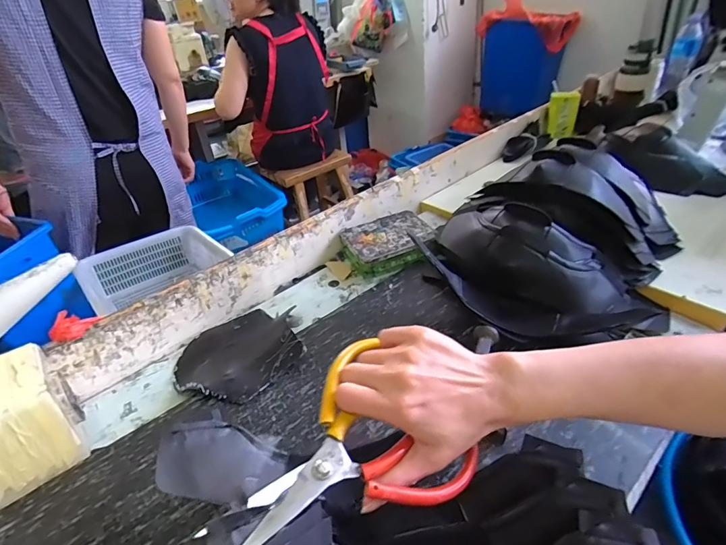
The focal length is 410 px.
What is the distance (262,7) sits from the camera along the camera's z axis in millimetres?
1590

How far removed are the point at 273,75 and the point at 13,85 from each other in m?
0.891

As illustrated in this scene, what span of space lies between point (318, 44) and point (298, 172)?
53.7 cm

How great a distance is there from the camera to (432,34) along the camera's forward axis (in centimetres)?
254.3

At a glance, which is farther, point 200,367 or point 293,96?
point 293,96

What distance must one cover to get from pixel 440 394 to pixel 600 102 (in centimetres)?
171.7

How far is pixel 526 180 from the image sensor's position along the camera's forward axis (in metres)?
0.650

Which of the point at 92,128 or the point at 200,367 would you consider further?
the point at 92,128

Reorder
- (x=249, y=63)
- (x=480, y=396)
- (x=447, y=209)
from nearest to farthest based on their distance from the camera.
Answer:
(x=480, y=396), (x=447, y=209), (x=249, y=63)

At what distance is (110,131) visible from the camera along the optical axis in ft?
3.475

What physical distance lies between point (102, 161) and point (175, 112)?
32.0cm

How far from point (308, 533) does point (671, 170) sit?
1.087m

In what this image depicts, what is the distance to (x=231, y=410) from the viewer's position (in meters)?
0.485

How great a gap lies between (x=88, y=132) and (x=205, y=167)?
1.063 meters

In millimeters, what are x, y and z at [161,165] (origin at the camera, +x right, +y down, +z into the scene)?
(-592, -314, 1211)

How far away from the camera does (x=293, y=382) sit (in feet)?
1.692

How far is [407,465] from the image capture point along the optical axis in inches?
11.32

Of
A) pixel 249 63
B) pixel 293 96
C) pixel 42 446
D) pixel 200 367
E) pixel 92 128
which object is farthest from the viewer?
pixel 293 96

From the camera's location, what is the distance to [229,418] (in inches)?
18.71

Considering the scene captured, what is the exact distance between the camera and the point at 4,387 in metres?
0.412

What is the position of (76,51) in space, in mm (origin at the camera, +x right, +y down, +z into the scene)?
(-657, -507, 946)

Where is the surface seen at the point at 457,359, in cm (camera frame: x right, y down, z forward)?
(7.0, 6.4, 30.3)
